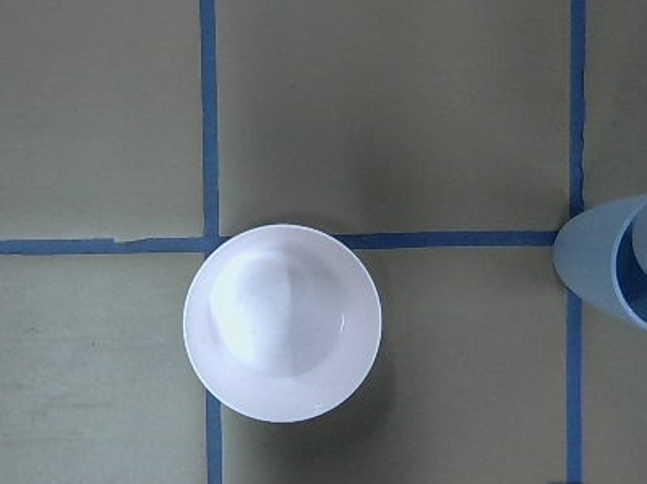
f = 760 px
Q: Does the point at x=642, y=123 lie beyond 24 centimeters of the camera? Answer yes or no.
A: Yes.
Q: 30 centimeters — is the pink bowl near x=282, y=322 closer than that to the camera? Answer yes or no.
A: No.
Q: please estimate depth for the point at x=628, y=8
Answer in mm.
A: 496
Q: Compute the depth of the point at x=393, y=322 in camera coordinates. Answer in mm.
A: 501
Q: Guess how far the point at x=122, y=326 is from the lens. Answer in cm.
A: 48.6
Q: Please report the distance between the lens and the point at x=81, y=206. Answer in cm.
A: 47.7
